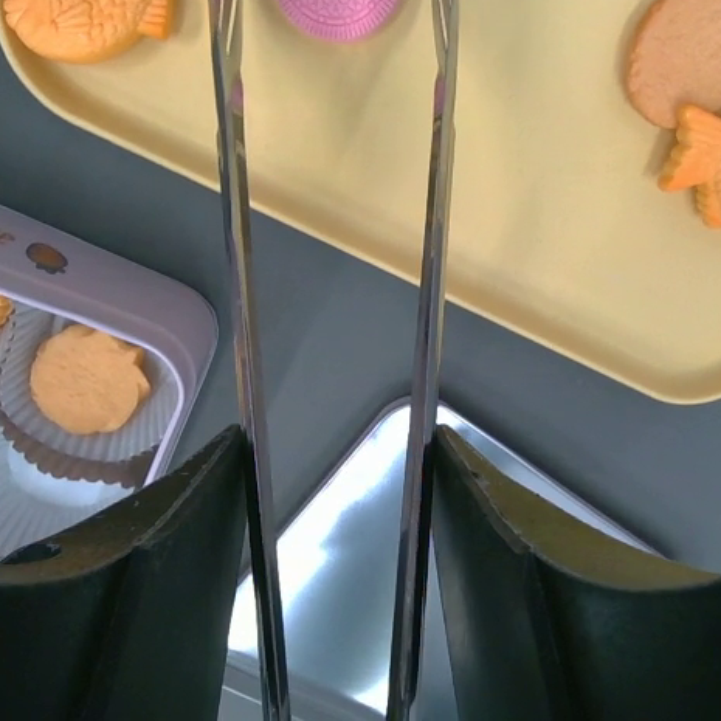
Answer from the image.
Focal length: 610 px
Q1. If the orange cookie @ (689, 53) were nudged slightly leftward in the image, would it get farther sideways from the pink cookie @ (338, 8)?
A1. no

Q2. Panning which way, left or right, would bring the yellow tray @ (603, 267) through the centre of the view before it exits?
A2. right

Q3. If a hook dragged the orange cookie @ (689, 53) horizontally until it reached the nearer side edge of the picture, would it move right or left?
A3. right

